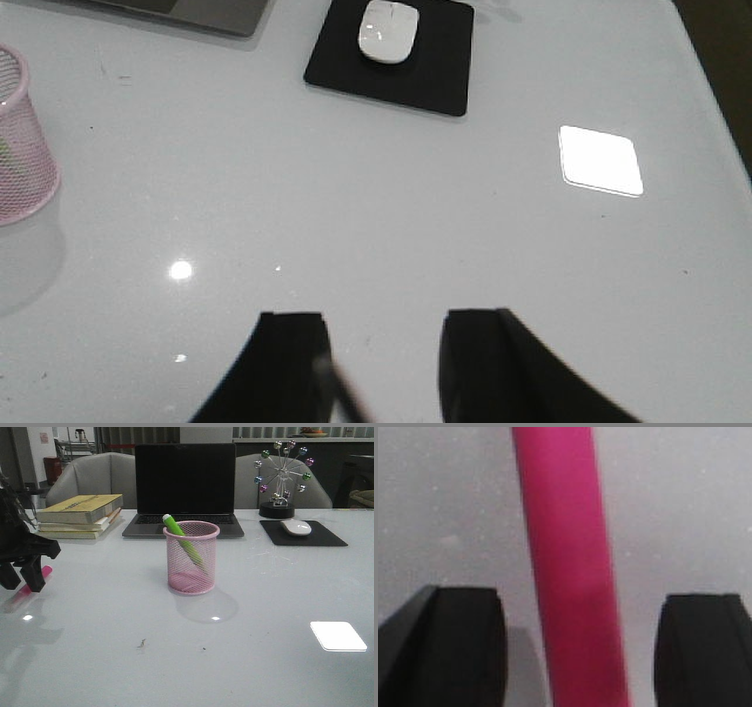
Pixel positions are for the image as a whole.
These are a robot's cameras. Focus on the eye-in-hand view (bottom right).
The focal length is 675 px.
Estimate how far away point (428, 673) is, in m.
0.092
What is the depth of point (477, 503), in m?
0.137
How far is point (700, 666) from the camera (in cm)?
9.3
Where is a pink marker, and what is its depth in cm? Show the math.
Pixel: (556, 460)
Opposite edges: (524, 511), (602, 500)
Apparent size = √((602 − 524)² + (511 − 500)²) = 79 px
Physical size ≈ 1.5 cm
Depth = focal length × physical size / apparent size = 675 × 1.5 / 79 = 12.8 cm
